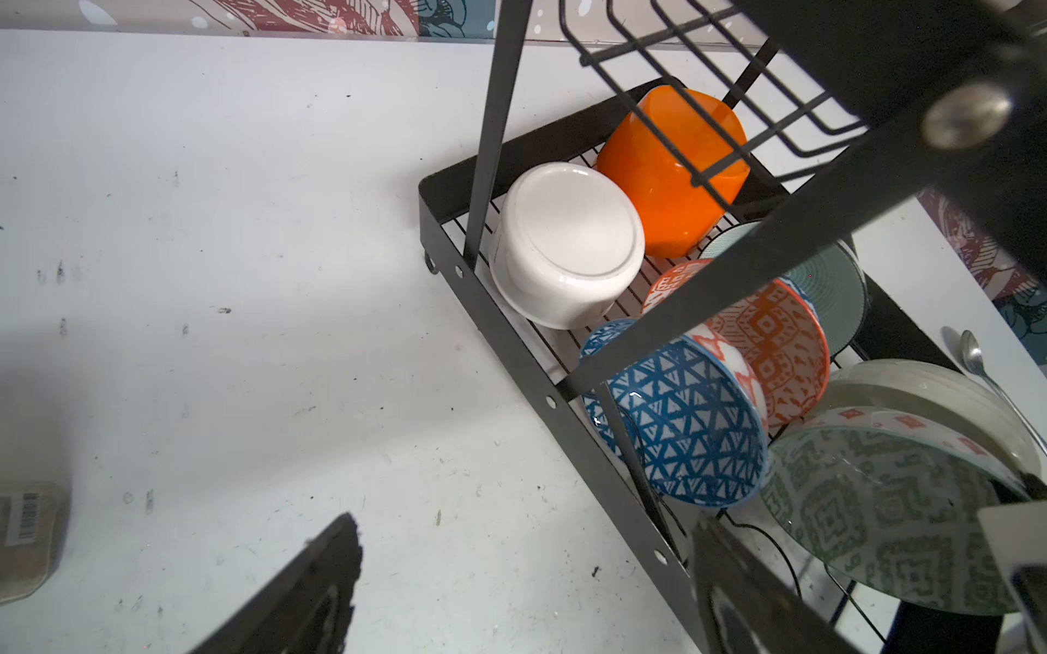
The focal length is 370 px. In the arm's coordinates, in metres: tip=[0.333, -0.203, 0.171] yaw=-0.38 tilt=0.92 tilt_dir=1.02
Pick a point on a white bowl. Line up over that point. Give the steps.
White bowl: pixel (567, 242)
Spot straight below the gripper: (462, 514)
Error right in the image: about 0.052 m
Error up in the image: about 0.148 m
Image right, in the arm's axes = (cos(yaw), sin(yaw)) = (cos(-0.38), sin(-0.38)) = (0.929, -0.371)
Image up, in the arm's axes = (-sin(yaw), cos(yaw)) = (0.371, 0.929)
Move = error right * image right + error up * image up = 0.052 * (0.929, -0.371) + 0.148 * (0.371, 0.929) = (0.103, 0.118) m
Target = tip + move = (0.333, -0.203) + (0.103, 0.118) = (0.436, -0.085) m
Distance to move = sqrt(0.103^2 + 0.118^2) = 0.157 m
Lined up before moving (within 0.02 m)? 0.157 >= 0.02, so no
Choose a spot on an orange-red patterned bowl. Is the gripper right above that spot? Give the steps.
Orange-red patterned bowl: pixel (776, 345)
Spot straight below the gripper: (462, 514)
Error right in the image: about 0.216 m
Error up in the image: about 0.101 m
Image right, in the arm's axes = (cos(yaw), sin(yaw)) = (cos(-0.38), sin(-0.38)) = (0.929, -0.371)
Image up, in the arm's axes = (-sin(yaw), cos(yaw)) = (0.371, 0.929)
Move = error right * image right + error up * image up = 0.216 * (0.929, -0.371) + 0.101 * (0.371, 0.929) = (0.238, 0.014) m
Target = tip + move = (0.333, -0.203) + (0.238, 0.014) = (0.571, -0.189) m
Distance to move = sqrt(0.238^2 + 0.014^2) = 0.238 m
Lined up (within 0.02 m)? 0.238 >= 0.02, so no
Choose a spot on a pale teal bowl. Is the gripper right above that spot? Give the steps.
Pale teal bowl: pixel (832, 283)
Spot straight below the gripper: (462, 514)
Error right in the image: about 0.236 m
Error up in the image: about 0.132 m
Image right, in the arm's axes = (cos(yaw), sin(yaw)) = (cos(-0.38), sin(-0.38)) = (0.929, -0.371)
Image up, in the arm's axes = (-sin(yaw), cos(yaw)) = (0.371, 0.929)
Move = error right * image right + error up * image up = 0.236 * (0.929, -0.371) + 0.132 * (0.371, 0.929) = (0.268, 0.035) m
Target = tip + move = (0.333, -0.203) + (0.268, 0.035) = (0.601, -0.168) m
Distance to move = sqrt(0.268^2 + 0.035^2) = 0.270 m
Lined up (within 0.02 m)? 0.270 >= 0.02, so no
